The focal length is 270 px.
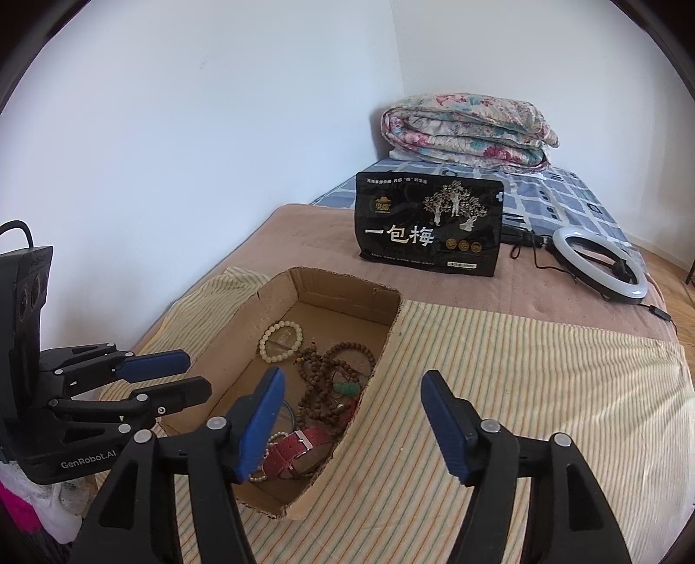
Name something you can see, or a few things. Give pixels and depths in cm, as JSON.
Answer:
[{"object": "red watch strap", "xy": [294, 449], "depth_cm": 17.7}]

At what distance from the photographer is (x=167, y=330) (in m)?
0.39

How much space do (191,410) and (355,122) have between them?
103.6 cm

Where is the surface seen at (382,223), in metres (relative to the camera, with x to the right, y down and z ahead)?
(0.054, -0.125, 0.413)

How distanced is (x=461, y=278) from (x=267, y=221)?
473 mm

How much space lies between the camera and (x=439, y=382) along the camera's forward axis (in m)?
0.10

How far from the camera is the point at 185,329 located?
0.39 m

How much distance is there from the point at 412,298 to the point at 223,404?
28.7 centimetres

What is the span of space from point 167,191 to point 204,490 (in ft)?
1.72

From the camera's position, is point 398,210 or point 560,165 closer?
point 398,210

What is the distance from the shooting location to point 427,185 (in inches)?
14.25

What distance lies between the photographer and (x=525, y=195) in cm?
67.5

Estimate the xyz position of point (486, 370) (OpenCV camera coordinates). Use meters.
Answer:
(0.154, 0.078, 0.266)

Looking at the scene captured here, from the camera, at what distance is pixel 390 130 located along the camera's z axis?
942 millimetres

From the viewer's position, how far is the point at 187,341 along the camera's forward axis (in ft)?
1.19

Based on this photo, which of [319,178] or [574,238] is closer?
[574,238]

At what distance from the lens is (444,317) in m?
0.33

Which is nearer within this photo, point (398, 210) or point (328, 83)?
point (398, 210)
